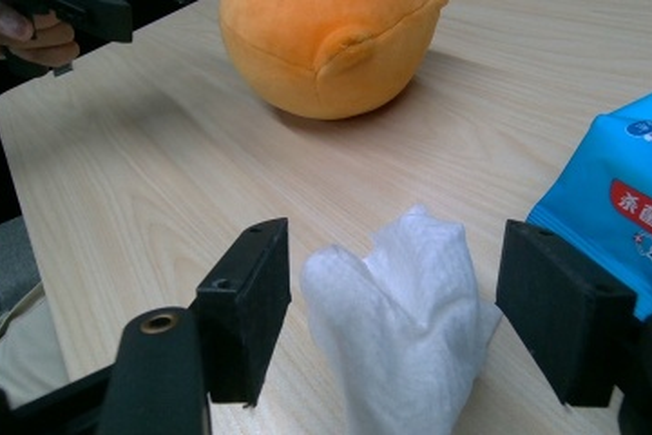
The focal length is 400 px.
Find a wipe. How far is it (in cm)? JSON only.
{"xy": [402, 321], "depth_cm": 11.1}
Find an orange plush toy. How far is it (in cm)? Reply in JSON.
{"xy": [326, 55], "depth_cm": 21.3}
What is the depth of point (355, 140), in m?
0.260
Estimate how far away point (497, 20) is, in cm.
33.2
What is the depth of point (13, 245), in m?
1.378
